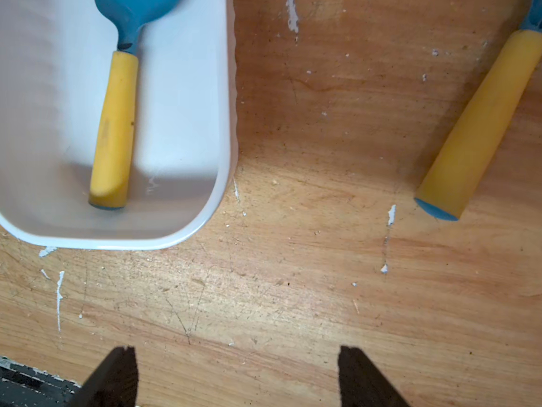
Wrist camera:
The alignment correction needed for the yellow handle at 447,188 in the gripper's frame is 114 millimetres right and 7 millimetres up.
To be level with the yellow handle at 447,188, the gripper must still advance 99 millimetres.
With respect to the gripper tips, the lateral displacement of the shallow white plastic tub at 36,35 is 155 millimetres left.
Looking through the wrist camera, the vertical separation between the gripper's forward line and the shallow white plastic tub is 75 millimetres up.
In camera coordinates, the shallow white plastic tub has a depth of 235 millimetres.
